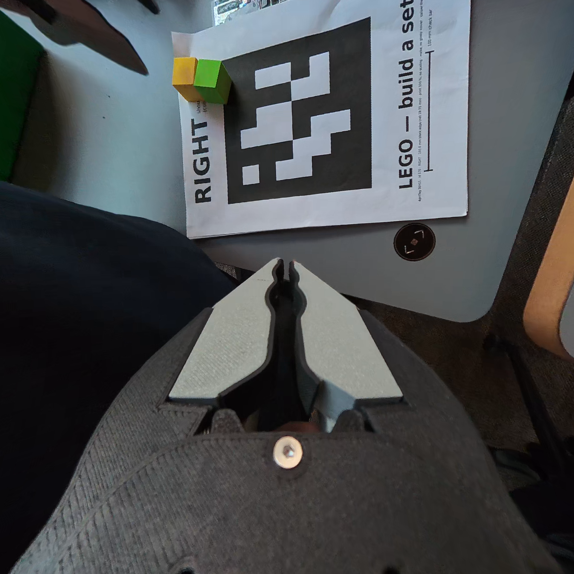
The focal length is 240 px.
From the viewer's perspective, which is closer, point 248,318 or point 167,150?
point 248,318

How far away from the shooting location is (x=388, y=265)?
230 mm

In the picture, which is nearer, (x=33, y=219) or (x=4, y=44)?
(x=33, y=219)

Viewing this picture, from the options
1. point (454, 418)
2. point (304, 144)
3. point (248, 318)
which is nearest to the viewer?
point (454, 418)

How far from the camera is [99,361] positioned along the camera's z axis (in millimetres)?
123

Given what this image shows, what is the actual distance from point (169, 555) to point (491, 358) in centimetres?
105.6

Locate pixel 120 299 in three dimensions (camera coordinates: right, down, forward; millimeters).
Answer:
(-102, 8, 147)

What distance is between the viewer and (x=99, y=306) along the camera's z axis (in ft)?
0.45

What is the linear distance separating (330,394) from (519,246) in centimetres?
102.4

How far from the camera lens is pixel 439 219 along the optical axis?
0.22 metres

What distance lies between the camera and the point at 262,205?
25.7 centimetres

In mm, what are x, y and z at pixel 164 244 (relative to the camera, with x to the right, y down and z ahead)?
(-105, -37, 206)

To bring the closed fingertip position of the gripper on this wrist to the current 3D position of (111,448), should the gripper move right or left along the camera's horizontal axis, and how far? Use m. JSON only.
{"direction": "left", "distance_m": 0.039}

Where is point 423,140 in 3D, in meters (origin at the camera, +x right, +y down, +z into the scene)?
(0.122, -0.130, 0.215)

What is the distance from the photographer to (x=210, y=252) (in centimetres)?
27.7

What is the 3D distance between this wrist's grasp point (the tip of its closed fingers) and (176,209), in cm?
20.0

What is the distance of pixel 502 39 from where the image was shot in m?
0.20

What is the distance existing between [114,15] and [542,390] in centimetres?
130.7

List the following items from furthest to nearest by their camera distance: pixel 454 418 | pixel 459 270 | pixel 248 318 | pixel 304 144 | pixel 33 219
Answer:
pixel 304 144
pixel 459 270
pixel 33 219
pixel 248 318
pixel 454 418

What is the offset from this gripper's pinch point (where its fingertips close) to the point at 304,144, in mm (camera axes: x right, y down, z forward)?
(18, -129, 89)

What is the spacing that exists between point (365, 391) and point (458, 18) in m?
0.31

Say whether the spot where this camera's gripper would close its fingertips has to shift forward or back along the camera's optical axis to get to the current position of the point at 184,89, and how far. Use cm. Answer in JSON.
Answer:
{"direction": "forward", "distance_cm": 9.8}

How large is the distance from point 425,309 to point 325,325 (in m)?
0.18

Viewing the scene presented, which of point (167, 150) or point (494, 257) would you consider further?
point (167, 150)

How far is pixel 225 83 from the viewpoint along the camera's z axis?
0.25 meters

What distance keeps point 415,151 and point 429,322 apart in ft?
2.56

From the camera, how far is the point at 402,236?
0.23 metres
